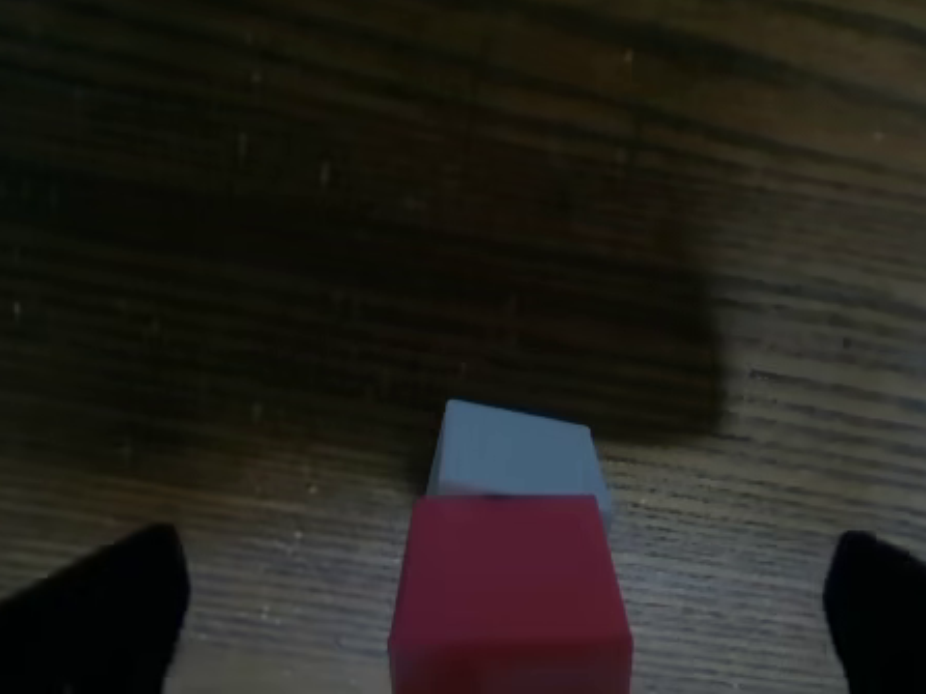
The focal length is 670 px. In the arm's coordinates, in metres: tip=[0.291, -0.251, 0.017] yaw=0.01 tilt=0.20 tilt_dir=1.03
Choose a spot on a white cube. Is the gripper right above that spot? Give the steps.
White cube: pixel (512, 452)
Spot straight below the gripper: (492, 475)
Gap right in the image ≈ 0.003 m
Gap up in the image ≈ 0.012 m
Image right, in the arm's axes = (cos(yaw), sin(yaw)) = (cos(0.01), sin(0.01)) = (1.000, 0.010)
Image up, in the arm's axes = (-sin(yaw), cos(yaw)) = (-0.010, 1.000)
Move = gap right × image right + gap up × image up = 0.003 × (1.000, 0.010) + 0.012 × (-0.010, 1.000) = (0.003, 0.012) m
Target = tip + move = (0.291, -0.251) + (0.003, 0.012) = (0.294, -0.239) m
Distance to move = √(0.003² + 0.012²) = 0.012 m
Lined up (within 0.02 m)? 0.012 < 0.02, so yes
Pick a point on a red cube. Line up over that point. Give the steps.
Red cube: pixel (512, 595)
Spot straight below the gripper: (492, 475)
Gap right in the image ≈ 0.001 m
Gap up in the image ≈ 0.011 m (as if seen from straight overhead; perspective puts the point's pixel below the landing spot)
Image right, in the arm's axes = (cos(yaw), sin(yaw)) = (cos(0.01), sin(0.01)) = (1.000, 0.010)
Image up, in the arm's axes = (-sin(yaw), cos(yaw)) = (-0.010, 1.000)
Move = gap right × image right + gap up × image up = 0.001 × (1.000, 0.010) + 0.011 × (-0.010, 1.000) = (0.001, 0.011) m
Target = tip + move = (0.291, -0.251) + (0.001, 0.011) = (0.292, -0.240) m
Distance to move = √(0.001² + 0.011²) = 0.011 m
Lined up to begin with (within 0.02 m)? 0.011 < 0.02, so yes
